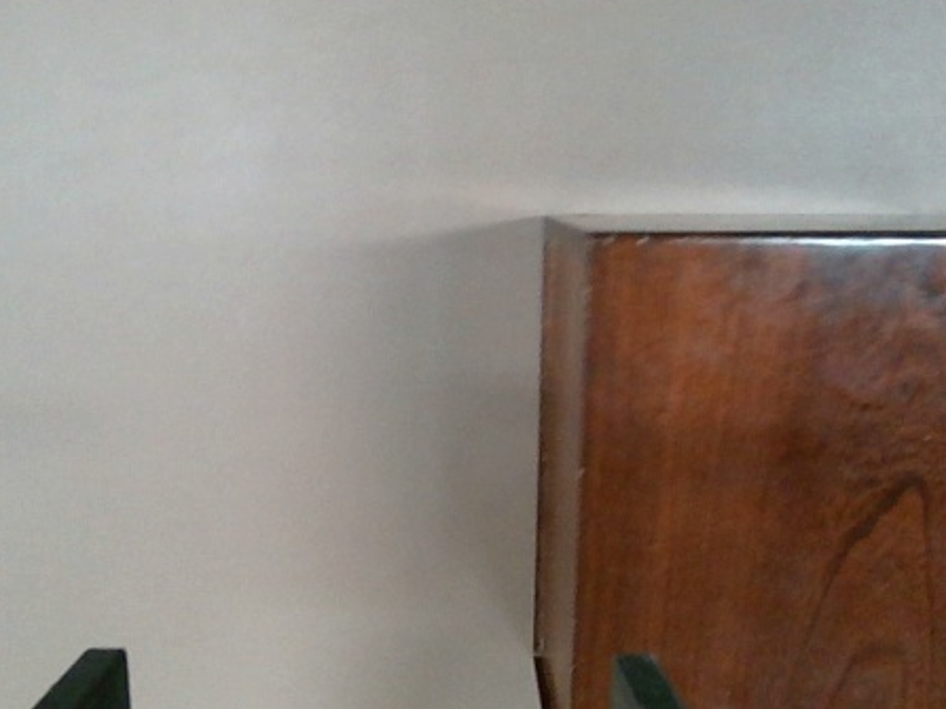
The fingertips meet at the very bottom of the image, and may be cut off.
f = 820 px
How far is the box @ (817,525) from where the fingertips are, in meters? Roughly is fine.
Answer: About 0.31 meters
